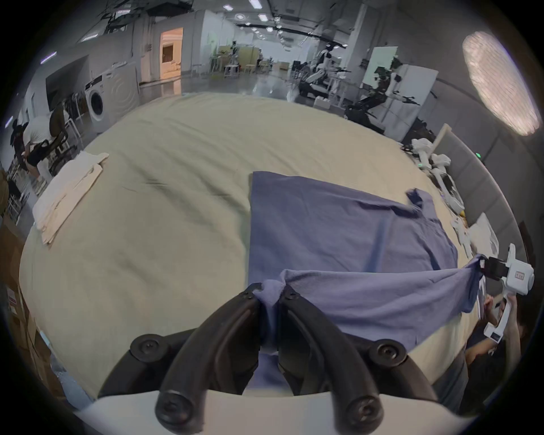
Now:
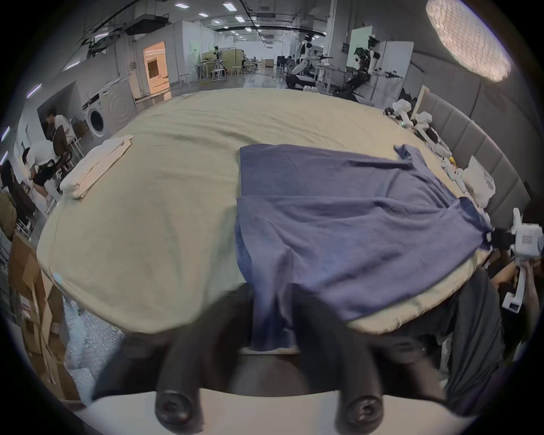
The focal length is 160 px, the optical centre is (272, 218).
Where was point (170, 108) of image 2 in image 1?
[160, 115]
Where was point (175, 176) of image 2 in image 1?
[138, 274]
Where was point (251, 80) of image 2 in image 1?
[264, 81]
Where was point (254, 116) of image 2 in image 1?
[255, 154]
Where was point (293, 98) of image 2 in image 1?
[306, 120]
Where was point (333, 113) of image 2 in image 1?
[354, 154]
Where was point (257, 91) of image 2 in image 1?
[266, 104]
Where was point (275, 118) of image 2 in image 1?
[284, 162]
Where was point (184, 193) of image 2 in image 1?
[150, 312]
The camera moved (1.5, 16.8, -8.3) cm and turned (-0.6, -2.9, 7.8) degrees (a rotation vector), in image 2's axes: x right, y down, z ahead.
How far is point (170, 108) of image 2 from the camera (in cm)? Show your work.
Match in image 1: (160, 115)
Lens distortion: too large to triangulate
Depth by eye ≈ 54.0 cm
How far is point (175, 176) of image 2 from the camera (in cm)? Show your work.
Match in image 1: (138, 274)
Lens distortion: too large to triangulate
Depth by eye ≈ 24.7 cm
